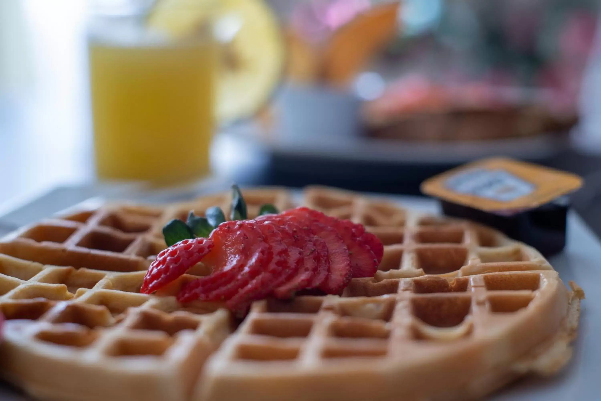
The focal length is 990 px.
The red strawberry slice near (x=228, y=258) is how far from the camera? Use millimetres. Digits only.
281
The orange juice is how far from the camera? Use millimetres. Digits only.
439
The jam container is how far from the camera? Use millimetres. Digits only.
331
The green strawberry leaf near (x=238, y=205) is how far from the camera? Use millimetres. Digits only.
310
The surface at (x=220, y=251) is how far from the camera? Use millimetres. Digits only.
284
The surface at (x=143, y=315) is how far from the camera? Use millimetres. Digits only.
271
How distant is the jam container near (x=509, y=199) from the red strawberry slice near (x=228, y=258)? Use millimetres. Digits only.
105
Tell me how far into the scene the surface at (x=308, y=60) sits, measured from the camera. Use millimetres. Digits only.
560
